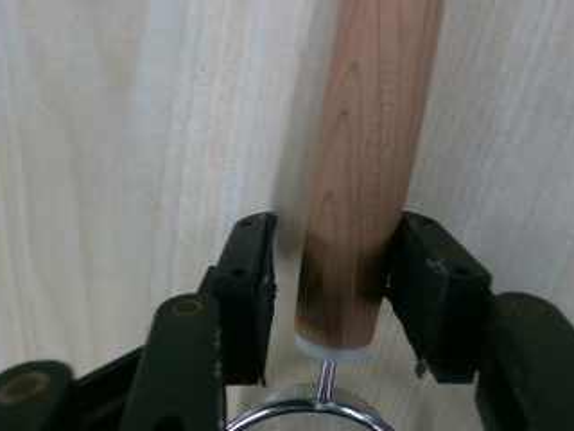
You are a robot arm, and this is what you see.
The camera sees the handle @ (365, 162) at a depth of 7.9cm.
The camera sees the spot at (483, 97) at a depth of 9.9cm.
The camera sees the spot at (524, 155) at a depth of 10.3cm.
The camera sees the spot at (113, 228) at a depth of 12.2cm.
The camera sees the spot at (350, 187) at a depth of 8.1cm.
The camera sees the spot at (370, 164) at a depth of 7.9cm.
